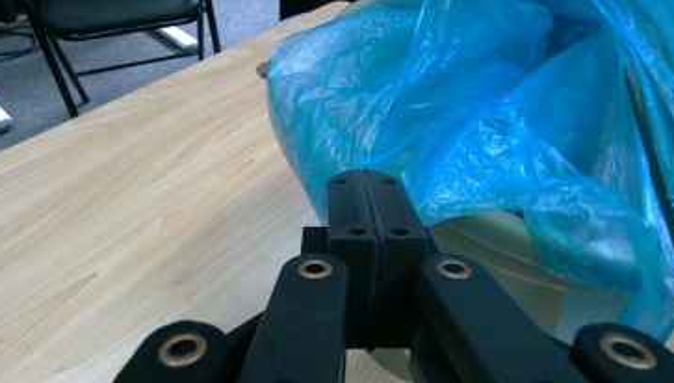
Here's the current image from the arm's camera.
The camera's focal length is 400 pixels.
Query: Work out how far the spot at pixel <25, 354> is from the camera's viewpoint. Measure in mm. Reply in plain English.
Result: Somewhere near 267 mm.
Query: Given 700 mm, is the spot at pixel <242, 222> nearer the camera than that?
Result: yes
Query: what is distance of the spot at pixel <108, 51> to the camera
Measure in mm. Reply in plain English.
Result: The depth is 1603 mm.
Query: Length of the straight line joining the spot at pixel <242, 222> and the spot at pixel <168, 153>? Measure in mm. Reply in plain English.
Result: That's roughly 123 mm.
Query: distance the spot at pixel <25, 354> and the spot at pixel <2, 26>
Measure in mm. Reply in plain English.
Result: approx 1985 mm
